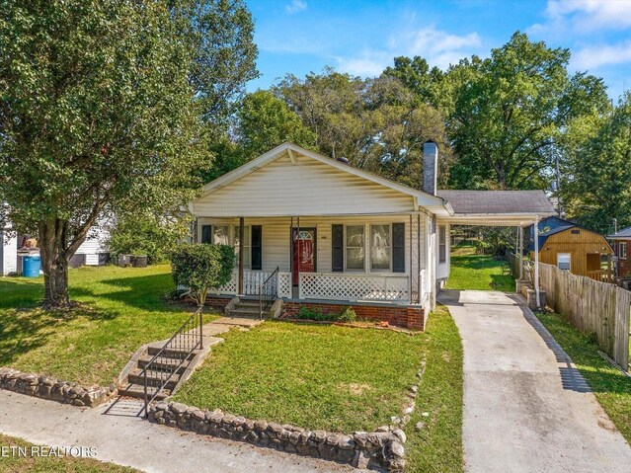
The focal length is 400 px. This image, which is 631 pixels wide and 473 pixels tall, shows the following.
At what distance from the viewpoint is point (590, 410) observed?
260 inches

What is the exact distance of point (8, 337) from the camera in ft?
32.6

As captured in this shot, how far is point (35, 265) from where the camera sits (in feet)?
65.2

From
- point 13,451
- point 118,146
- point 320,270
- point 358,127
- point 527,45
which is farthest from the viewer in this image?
point 527,45

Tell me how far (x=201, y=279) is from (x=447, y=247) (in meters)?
12.1

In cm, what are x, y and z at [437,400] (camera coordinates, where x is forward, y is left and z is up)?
(694, -212, -284)

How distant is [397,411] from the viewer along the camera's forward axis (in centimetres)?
640

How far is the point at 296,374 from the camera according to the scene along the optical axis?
7734 mm

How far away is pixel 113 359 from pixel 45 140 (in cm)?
527

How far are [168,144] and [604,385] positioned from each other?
35.5 feet

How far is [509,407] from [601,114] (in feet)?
147

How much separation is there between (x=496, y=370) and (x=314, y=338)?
417 centimetres

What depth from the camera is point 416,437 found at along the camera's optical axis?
5.82 m

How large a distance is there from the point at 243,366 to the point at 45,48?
8.27m

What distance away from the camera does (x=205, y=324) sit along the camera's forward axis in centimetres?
1141

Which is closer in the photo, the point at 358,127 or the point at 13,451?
the point at 13,451

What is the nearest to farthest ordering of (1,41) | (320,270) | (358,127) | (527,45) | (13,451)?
(13,451) → (1,41) → (320,270) → (358,127) → (527,45)

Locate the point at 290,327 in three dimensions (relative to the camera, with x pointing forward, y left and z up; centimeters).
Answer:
(1120, 69, -254)

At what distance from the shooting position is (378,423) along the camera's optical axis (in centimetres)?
608

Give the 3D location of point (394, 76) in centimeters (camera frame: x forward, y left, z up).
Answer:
(4045, -797, 1614)

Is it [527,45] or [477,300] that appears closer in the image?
[477,300]

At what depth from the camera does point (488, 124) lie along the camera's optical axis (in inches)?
1504

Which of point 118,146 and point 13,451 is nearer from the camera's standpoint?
point 13,451
